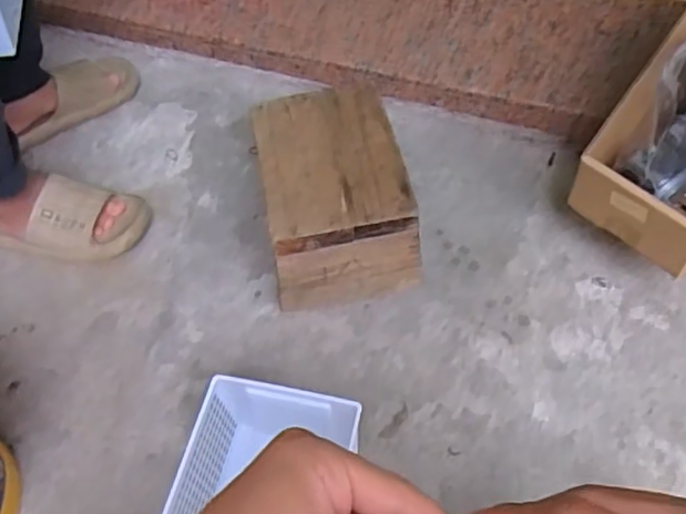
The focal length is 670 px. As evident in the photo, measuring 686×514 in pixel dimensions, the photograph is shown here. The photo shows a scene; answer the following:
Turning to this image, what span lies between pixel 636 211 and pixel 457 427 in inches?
12.40

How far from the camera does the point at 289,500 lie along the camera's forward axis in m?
0.232

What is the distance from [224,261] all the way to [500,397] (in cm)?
40.6

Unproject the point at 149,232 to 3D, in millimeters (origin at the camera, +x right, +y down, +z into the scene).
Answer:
(-276, -35, 959)

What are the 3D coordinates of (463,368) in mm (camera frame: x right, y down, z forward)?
(145, 134, 809)

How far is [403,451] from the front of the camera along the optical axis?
0.758 m

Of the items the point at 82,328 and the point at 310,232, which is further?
the point at 82,328

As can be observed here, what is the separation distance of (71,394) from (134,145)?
406 mm

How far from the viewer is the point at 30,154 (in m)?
1.040

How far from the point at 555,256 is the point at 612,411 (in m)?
0.213

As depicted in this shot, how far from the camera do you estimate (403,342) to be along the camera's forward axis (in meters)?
0.830

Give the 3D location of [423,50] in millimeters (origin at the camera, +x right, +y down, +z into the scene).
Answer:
(121, -310, 1011)

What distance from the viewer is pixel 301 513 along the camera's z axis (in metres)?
0.229

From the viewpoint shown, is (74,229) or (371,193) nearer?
(371,193)

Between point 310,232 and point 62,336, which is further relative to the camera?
point 62,336

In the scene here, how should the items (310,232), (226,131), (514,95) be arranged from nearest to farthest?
(310,232) < (514,95) < (226,131)

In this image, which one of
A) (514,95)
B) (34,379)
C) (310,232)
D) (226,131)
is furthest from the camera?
(226,131)

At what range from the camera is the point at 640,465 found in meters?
0.729

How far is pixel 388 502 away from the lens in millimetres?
253

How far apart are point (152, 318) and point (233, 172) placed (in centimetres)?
25.9

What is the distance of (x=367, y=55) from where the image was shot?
1019 millimetres

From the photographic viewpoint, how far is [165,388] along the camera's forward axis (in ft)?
2.720

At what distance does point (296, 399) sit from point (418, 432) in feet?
0.513
